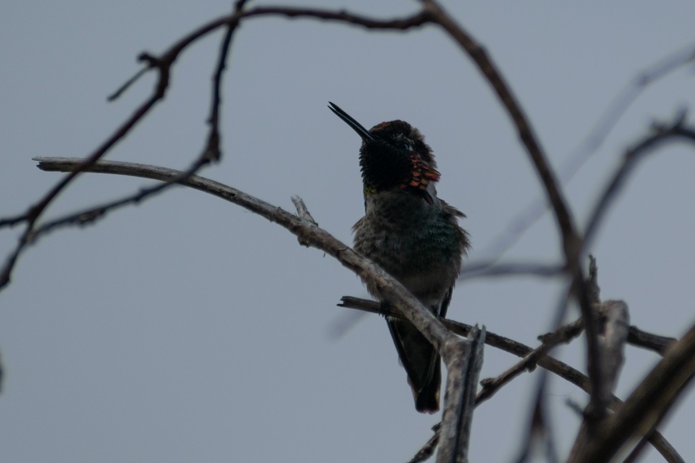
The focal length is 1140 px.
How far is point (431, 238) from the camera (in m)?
0.335
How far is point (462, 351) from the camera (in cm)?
19.1
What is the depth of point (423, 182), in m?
0.347
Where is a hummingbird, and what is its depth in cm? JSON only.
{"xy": [408, 238], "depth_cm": 33.3}
